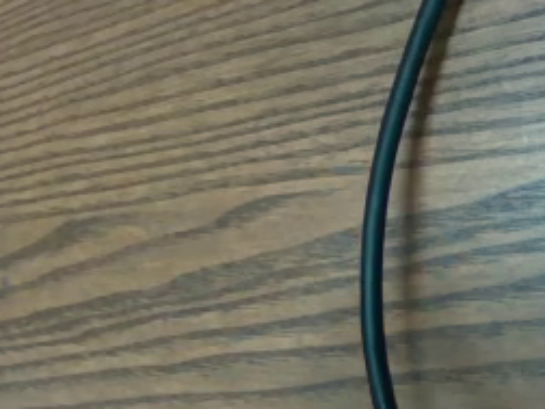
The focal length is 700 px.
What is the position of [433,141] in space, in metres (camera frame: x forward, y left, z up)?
(0.152, -0.035, 0.014)

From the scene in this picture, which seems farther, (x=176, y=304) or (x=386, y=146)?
(x=176, y=304)

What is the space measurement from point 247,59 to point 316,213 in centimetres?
4.5

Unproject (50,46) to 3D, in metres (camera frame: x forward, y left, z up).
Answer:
(0.231, 0.071, 0.050)

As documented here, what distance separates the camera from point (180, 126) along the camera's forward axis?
0.197 m

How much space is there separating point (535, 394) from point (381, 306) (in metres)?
0.037

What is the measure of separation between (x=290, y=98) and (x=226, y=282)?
0.169ft

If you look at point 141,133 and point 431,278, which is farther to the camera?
point 141,133

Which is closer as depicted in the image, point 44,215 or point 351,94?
point 351,94

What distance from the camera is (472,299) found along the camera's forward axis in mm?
147

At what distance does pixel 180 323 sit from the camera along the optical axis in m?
0.197

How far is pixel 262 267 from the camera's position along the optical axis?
0.180 meters

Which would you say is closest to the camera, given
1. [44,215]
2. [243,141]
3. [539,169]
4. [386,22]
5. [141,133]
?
[539,169]

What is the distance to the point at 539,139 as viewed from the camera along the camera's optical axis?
0.454 ft

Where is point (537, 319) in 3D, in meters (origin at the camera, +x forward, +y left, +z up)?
(0.138, -0.054, -0.023)

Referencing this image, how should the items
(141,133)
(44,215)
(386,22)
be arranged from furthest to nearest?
(44,215), (141,133), (386,22)

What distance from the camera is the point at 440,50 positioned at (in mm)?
151

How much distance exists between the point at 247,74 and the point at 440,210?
0.208 ft

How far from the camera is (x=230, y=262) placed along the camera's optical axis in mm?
186

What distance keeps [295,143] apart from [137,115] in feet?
0.186

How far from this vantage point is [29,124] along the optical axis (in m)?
0.238

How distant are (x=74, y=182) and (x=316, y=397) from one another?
0.346 feet

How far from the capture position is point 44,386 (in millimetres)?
234
